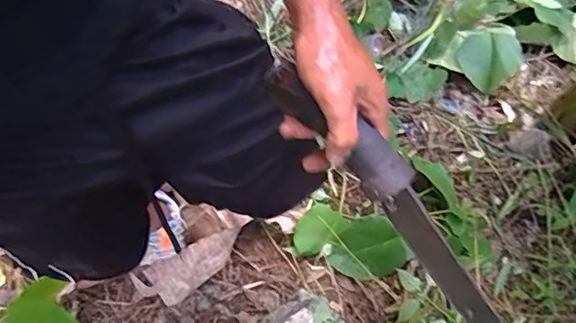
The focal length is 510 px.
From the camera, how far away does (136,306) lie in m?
1.169

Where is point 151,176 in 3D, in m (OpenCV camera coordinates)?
(-0.169, 0.019, 0.628)

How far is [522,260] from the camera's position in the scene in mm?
1430

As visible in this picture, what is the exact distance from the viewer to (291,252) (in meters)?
1.305

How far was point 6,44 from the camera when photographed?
0.408 m

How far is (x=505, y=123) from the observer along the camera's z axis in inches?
66.72

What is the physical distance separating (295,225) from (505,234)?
65.8cm

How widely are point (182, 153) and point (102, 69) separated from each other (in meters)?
0.223

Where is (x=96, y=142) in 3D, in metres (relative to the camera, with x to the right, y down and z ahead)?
(-0.211, -0.020, 0.562)

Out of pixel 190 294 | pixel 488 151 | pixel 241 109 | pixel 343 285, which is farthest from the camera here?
pixel 488 151

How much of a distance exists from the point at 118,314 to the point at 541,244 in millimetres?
1135

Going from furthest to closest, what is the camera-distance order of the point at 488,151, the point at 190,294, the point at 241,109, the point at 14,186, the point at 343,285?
the point at 488,151
the point at 343,285
the point at 190,294
the point at 241,109
the point at 14,186

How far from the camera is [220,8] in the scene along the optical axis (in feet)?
2.030

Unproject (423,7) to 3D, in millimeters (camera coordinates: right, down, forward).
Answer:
(465, -531, 1782)

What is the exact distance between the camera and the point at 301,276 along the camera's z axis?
1.266 m

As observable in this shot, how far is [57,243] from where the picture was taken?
0.649 m

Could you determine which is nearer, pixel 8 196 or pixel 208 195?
pixel 8 196

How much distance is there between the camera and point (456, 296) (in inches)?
19.72

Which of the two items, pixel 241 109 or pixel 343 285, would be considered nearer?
pixel 241 109

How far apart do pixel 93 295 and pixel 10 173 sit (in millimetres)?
687

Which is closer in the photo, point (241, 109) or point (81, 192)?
point (81, 192)

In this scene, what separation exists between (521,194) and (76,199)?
1333 millimetres

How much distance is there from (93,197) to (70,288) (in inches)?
22.19
